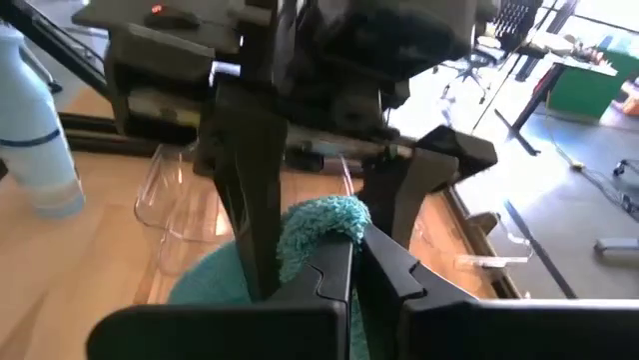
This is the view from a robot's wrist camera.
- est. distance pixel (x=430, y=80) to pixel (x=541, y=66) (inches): 57.5
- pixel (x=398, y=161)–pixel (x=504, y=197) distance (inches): 96.0
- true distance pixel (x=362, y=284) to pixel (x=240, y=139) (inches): 2.7
